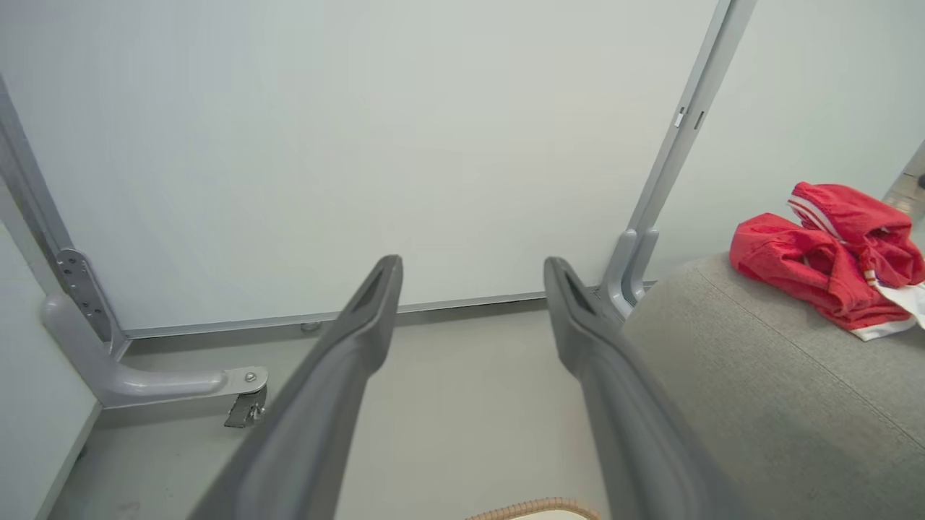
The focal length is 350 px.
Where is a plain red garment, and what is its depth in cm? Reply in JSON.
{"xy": [791, 257], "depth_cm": 40.1}
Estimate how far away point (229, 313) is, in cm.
58.9
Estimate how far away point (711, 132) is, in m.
0.697
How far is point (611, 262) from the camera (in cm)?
80.9
